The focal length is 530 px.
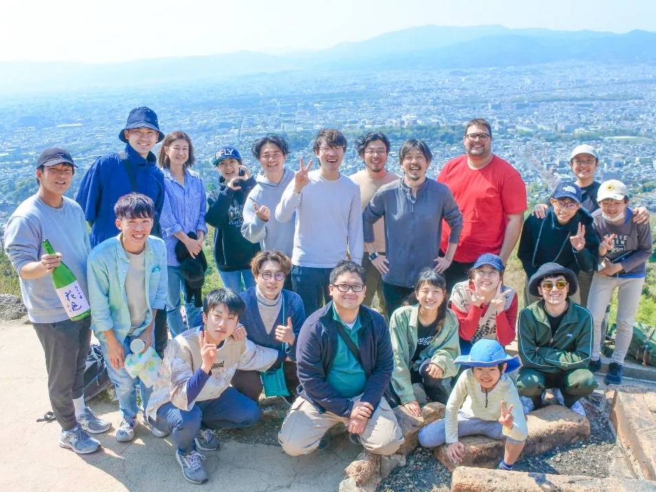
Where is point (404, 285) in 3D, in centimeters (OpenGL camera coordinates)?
(72, -37, -499)

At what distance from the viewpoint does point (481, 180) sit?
5.10 metres

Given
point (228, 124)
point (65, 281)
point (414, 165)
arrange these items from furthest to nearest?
point (228, 124)
point (414, 165)
point (65, 281)

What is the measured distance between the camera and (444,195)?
4.85 metres

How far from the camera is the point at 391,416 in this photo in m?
4.03

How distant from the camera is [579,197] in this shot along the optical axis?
490 cm

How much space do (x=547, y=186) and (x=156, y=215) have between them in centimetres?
2491

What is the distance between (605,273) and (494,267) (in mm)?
1326

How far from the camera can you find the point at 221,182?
5.51m

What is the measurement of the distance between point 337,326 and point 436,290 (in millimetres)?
882

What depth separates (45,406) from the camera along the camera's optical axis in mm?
5155

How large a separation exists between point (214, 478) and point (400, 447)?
144 cm

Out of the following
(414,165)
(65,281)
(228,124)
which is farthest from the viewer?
(228,124)

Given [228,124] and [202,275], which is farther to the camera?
[228,124]

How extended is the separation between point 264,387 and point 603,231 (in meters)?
3.48

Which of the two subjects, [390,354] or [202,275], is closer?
[390,354]

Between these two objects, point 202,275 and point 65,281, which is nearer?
point 65,281

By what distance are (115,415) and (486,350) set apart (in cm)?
341

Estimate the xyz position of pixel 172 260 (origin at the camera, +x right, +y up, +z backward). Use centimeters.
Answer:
(-151, -14, -520)

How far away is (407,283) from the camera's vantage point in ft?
16.3

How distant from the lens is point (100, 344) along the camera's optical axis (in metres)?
4.33

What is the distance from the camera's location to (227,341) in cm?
419

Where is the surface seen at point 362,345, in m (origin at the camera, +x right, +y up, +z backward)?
(0.26, -0.75, -4.01)
